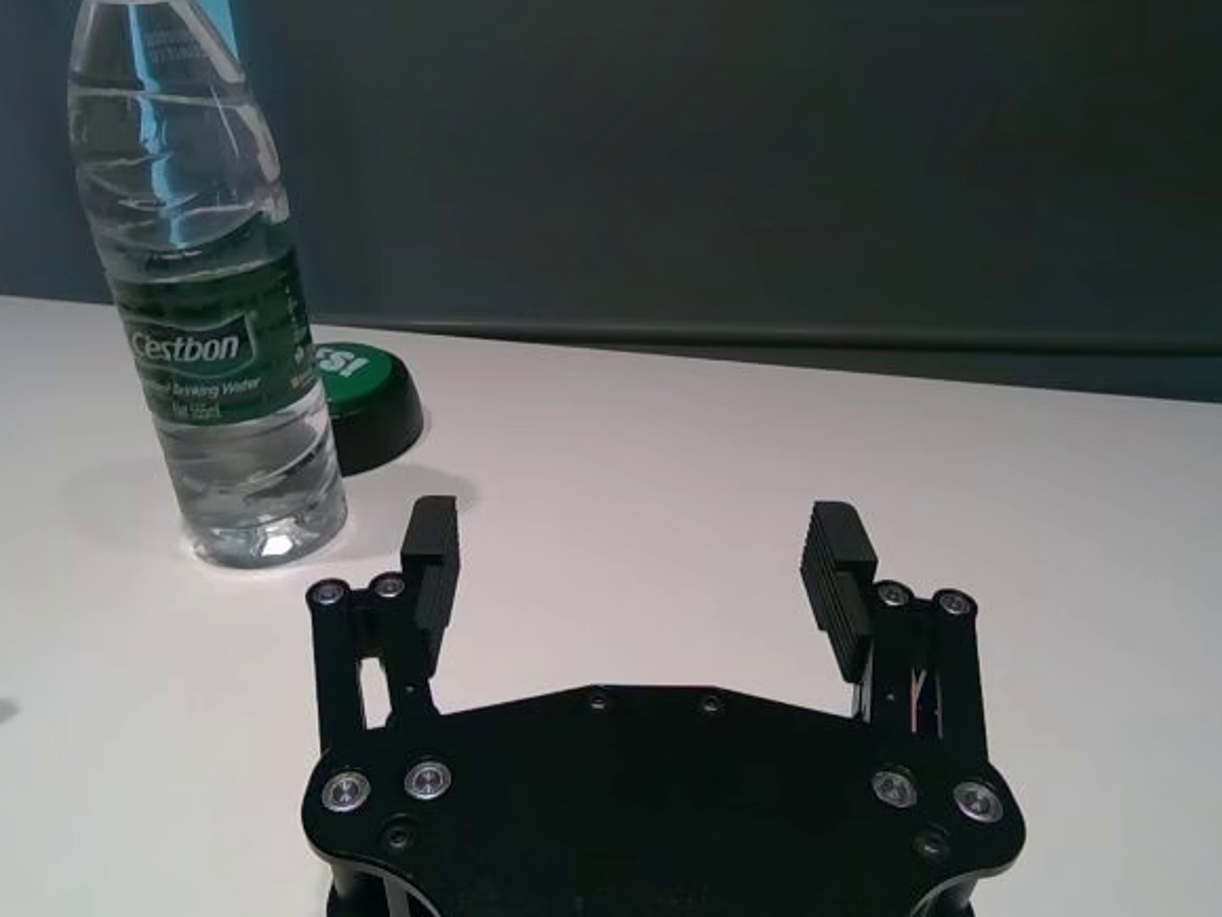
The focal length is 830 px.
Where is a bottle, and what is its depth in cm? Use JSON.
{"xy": [194, 264], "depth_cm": 26.0}
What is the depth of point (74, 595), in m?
0.312
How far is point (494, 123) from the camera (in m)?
0.797
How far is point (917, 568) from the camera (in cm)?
32.1
